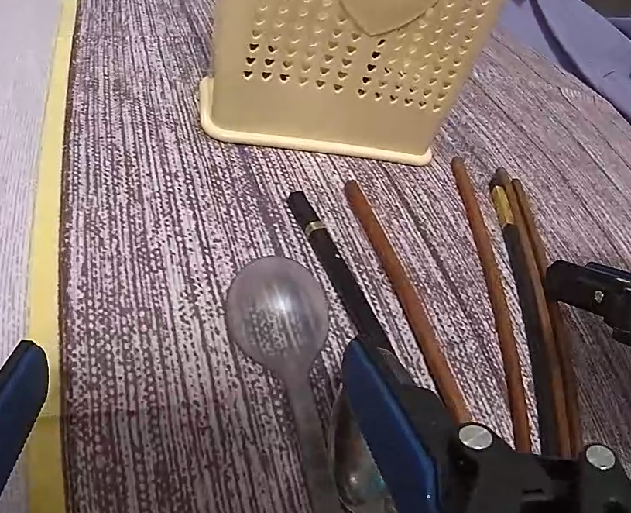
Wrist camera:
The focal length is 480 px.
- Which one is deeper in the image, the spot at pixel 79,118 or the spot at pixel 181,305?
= spot at pixel 79,118
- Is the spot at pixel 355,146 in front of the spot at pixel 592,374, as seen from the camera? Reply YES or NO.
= NO
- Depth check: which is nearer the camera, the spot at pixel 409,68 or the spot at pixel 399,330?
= spot at pixel 399,330
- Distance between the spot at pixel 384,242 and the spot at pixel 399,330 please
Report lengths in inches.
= 1.7
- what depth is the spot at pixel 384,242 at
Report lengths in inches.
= 8.2
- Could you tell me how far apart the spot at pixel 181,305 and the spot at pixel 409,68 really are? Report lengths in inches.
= 6.1
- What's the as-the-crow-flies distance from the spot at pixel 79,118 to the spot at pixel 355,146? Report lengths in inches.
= 5.7
